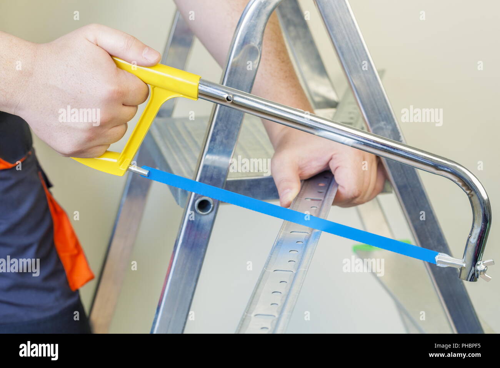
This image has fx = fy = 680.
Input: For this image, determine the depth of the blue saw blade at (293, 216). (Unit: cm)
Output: Approx. 65.6 centimeters
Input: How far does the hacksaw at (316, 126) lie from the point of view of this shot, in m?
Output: Approx. 0.583 meters
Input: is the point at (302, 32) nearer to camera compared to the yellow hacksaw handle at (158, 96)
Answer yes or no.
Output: No
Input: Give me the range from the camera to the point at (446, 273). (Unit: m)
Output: Approx. 0.731 meters
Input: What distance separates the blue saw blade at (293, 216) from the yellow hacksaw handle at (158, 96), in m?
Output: Approx. 0.172 meters
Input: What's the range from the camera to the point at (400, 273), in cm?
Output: Approx. 97.6 centimeters
